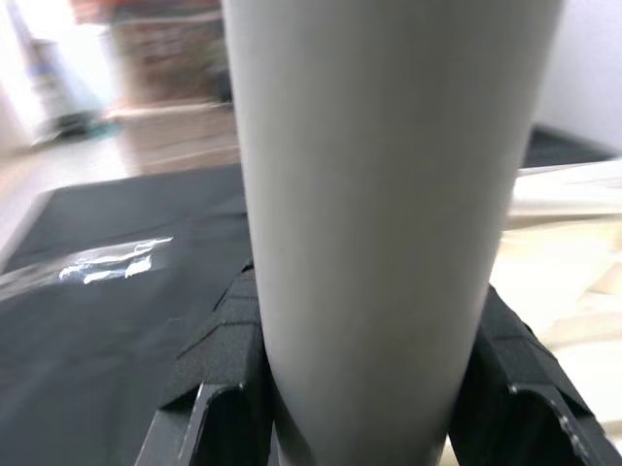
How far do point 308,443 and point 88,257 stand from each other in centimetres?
37.3

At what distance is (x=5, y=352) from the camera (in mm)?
277

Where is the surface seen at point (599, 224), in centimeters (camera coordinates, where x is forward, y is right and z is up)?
(31.3, 23.4, 0.0)

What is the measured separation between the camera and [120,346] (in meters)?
0.275

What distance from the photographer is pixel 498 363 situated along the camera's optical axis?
6.1cm

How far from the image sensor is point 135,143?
0.899 meters

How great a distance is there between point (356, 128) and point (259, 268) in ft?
0.081

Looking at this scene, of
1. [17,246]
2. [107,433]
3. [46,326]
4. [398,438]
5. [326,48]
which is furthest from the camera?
[17,246]

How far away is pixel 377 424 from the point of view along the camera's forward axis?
5.8cm

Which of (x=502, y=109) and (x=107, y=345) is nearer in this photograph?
(x=502, y=109)

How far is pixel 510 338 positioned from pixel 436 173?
36 mm

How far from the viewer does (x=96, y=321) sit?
0.974 ft

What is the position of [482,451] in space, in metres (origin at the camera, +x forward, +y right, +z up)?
(0.063, 0.028, -0.037)

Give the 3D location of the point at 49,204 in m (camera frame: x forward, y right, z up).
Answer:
(0.491, -0.331, 0.026)

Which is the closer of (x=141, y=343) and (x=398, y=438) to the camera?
(x=398, y=438)

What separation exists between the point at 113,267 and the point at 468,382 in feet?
1.166

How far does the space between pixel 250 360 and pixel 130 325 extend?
26.9cm

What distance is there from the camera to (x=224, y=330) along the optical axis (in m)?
0.066

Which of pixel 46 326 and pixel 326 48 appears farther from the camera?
pixel 46 326

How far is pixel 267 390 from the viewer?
6.5 centimetres

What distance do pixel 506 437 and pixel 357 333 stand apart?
32mm

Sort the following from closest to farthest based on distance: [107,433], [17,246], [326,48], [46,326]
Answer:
[326,48], [107,433], [46,326], [17,246]

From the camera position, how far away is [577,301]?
0.274 meters
